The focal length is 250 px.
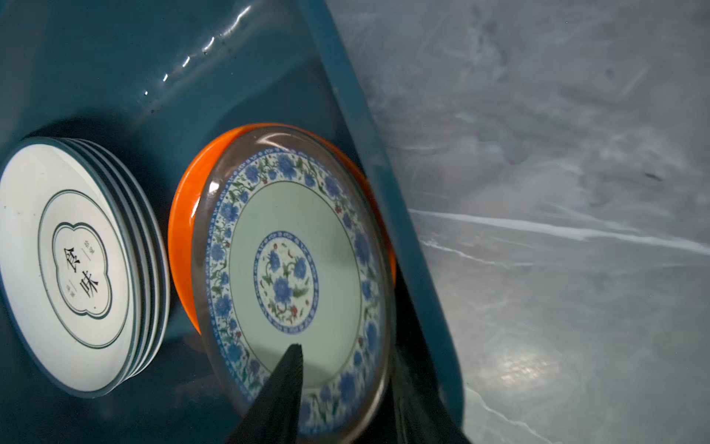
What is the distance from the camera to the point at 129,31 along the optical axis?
14.2 cm

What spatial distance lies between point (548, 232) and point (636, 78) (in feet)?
0.24

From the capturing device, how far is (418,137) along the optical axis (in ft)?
0.46

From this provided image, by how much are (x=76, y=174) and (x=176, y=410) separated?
184 millimetres

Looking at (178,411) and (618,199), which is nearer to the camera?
(618,199)

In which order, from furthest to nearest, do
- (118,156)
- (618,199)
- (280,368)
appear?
(118,156), (618,199), (280,368)

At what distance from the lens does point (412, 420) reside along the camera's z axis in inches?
2.76

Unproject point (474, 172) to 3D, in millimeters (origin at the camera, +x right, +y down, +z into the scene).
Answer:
(69, -21, 134)

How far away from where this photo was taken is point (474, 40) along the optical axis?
0.418 feet

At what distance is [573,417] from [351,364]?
12.7 cm

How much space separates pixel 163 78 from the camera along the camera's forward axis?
0.558 ft

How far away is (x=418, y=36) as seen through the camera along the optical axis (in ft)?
0.44

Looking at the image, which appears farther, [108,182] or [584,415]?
[108,182]

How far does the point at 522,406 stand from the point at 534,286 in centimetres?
6.6

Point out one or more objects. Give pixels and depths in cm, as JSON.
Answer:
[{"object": "plastic bin", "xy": [342, 96], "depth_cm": 7.6}, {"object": "blue flower plate", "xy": [292, 269], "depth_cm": 13.8}, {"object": "orange plate", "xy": [184, 230], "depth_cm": 16.3}]

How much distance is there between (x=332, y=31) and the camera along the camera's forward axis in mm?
75

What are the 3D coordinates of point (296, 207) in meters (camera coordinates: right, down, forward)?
(-0.026, -0.003, 0.127)

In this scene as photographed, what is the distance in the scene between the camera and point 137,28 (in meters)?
0.14
